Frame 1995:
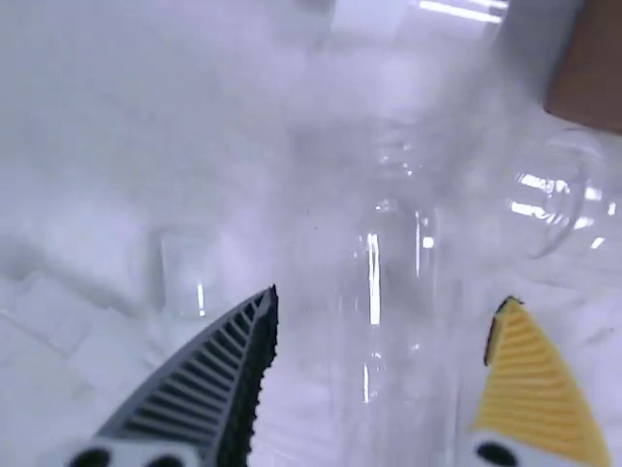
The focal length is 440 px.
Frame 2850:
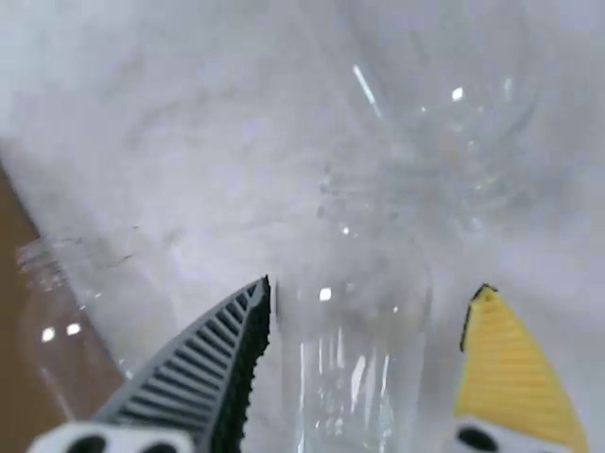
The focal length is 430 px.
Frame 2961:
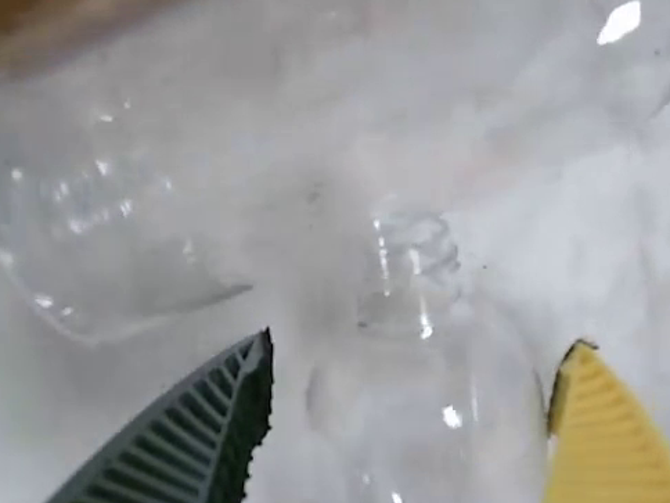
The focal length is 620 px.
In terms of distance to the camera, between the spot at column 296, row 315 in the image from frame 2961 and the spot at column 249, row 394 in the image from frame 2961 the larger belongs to the spot at column 296, row 315 in the image from frame 2961.
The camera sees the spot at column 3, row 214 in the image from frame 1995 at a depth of 0.14m.
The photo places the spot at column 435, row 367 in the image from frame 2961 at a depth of 0.15m.
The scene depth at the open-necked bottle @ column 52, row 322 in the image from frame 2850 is 0.16m.
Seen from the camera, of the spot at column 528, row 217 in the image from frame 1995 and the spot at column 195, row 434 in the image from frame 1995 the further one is the spot at column 528, row 217 in the image from frame 1995.
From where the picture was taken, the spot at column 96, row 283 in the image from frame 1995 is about 0.15m away.
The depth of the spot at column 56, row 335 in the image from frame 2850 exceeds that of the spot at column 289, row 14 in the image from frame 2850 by 0.03m.
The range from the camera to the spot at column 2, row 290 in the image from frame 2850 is 0.14m.
